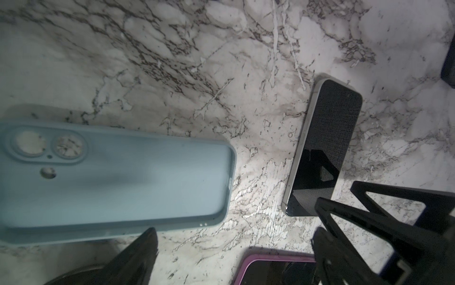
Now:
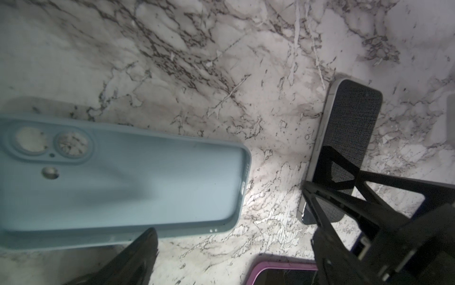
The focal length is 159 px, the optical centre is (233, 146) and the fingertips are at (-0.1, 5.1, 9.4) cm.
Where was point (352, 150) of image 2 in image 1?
[334, 146]
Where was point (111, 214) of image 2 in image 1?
[105, 208]
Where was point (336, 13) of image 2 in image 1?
[312, 20]
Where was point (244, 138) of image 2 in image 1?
[230, 137]
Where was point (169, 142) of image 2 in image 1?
[158, 142]
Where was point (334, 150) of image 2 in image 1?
[318, 147]
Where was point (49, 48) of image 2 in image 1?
[46, 59]
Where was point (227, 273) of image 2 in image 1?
[219, 265]
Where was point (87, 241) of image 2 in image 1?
[84, 236]
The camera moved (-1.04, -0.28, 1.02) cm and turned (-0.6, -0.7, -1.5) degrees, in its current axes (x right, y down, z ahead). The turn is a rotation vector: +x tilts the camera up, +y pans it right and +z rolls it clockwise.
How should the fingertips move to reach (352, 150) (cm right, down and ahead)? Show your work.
In image 1: (334, 146)
Lens distortion: small
Corrected for the turn = (334, 146) rotated by (0.6, 0.7, 1.5) degrees = (337, 147)
Disparity in x = 337 − 352 = -15 px
Pixels from centre = 337 − 233 = 104 px
Depth = (focal length × move right − pixels from centre × move ahead) ÷ disparity = (159 × (-1.04) − 104 × 1.02) ÷ (-15) = (-165.36 − 106.08) ÷ (-15) = -271.44 ÷ (-15) = 18.1 cm
Right of the camera = (x − centre x) × depth ÷ focal length = (352 − 233) × 18.1 ÷ 159 = 13.5 cm
Down from the camera = (y − centre y) × depth ÷ focal length = (150 − 146) × 18.1 ÷ 159 = 0.5 cm
From the fingertips = (right, down, depth) − fingertips = (13.5, 0.5, 18.1) − (-0.1, 5.1, 9.4) = (13.6, -4.6, 8.7) cm
Would closing now pinch that exact spot? no
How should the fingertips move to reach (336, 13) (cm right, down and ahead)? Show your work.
In image 1: (312, 20)
Lens distortion: small
Corrected for the turn = (312, 20) rotated by (0.6, 0.7, 1.5) degrees = (318, 19)
Disparity in x = 318 − 336 = -18 px
Pixels from centre = 318 − 233 = 85 px
Depth = (focal length × move right − pixels from centre × move ahead) ÷ disparity = (159 × (-1.04) − 85 × 1.02) ÷ (-18) = (-165.36 − 86.7) ÷ (-18) = -252.06 ÷ (-18) = 14.0 cm
Right of the camera ≈ 9.0 cm
Down from the camera ≈ -10.9 cm
From the fingertips = (right, down, depth) − fingertips = (9.0, -10.9, 14.0) − (-0.1, 5.1, 9.4) = (9.1, -16.0, 4.6) cm
Would closing now pinch that exact spot? no
